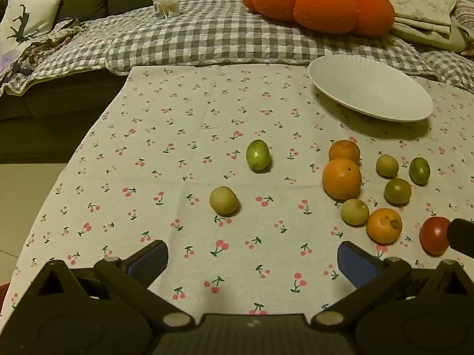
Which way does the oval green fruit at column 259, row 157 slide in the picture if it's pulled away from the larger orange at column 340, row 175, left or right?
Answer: left
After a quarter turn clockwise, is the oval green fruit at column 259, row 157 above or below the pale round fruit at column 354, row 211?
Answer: above
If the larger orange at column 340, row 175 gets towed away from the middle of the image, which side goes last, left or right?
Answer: left
